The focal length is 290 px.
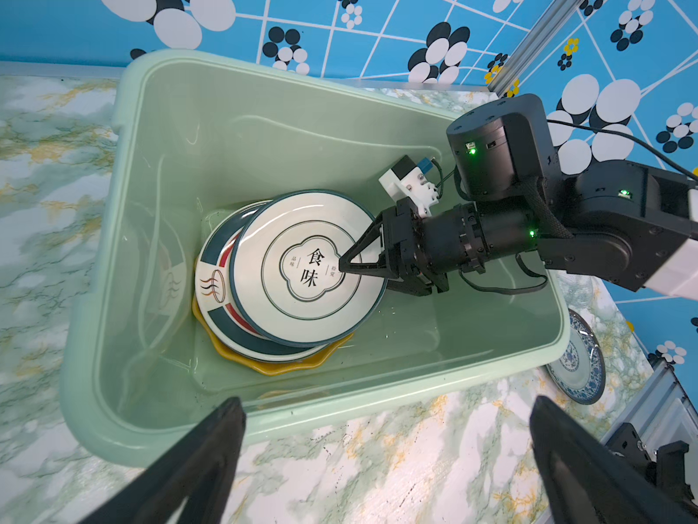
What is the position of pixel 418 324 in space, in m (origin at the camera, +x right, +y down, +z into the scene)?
(0.107, 0.086, 0.431)

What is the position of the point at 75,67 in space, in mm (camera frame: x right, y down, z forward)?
(-347, -234, 407)

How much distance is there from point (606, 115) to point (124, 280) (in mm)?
839

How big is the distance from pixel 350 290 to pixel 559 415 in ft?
0.949

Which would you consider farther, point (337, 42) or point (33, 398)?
point (337, 42)

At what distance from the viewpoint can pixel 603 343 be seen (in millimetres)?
539

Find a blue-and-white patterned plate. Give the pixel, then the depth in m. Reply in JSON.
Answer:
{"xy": [577, 358], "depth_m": 0.500}

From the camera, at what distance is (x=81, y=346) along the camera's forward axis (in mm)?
157

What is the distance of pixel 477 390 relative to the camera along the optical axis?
0.425m

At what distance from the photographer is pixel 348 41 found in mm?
527

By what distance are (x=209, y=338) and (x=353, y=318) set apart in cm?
15.8

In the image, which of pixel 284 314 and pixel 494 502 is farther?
pixel 494 502

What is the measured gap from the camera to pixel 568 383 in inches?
18.69

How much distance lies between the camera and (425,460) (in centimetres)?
37.0

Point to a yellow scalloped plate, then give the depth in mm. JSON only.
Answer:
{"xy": [285, 365], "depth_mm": 350}

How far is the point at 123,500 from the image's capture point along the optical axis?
66mm

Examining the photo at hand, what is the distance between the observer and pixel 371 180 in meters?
0.383

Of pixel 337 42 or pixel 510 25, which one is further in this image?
pixel 510 25

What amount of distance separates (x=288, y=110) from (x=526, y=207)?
224 millimetres
